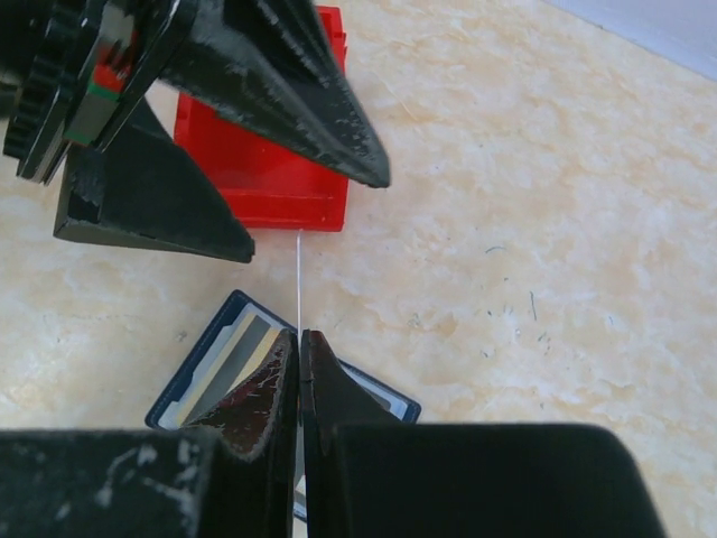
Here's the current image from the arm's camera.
**Question:** I'd like the distance from the camera to the spot at pixel [139, 184]. (in inches) Round it.
**Answer:** 7 inches

**Question:** How far off is the spot at pixel [505, 135] from the spot at pixel [139, 184] (inches)? Round it.
**Answer:** 15 inches

**Question:** Is the distance from the camera to the spot at pixel [454, 238] smaller than the distance from the camera to the spot at pixel [462, 68]? Yes or no?
**Answer:** Yes

